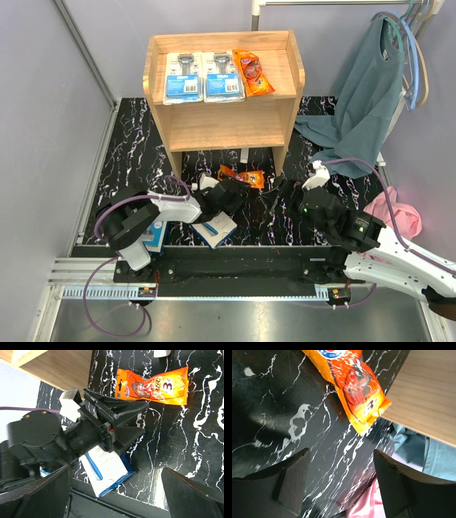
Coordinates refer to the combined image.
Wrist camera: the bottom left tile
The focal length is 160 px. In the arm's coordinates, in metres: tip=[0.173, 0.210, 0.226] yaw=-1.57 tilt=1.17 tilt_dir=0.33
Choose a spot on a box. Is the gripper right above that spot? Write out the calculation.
Box: pixel (107, 469)
Spot straight below the gripper: (183, 475)
Error right in the picture ~ -0.162 m
Error up in the picture ~ 0.019 m
Picture right, in the arm's axes = (cos(yaw), sin(yaw)) = (cos(-1.57), sin(-1.57)) = (0.001, -1.000)
Picture up, in the arm's axes = (-sin(yaw), cos(yaw)) = (1.000, 0.001)
Move = error right * picture right + error up * picture up = -0.162 * (0.001, -1.000) + 0.019 * (1.000, 0.001) = (0.019, 0.162) m
Goal = tip + move = (0.173, 0.210) + (0.019, 0.162) = (0.192, 0.372) m
Length of the move = sqrt(0.019**2 + 0.162**2) = 0.163 m
Lined up (within 0.02 m)? 0.163 >= 0.02, so no
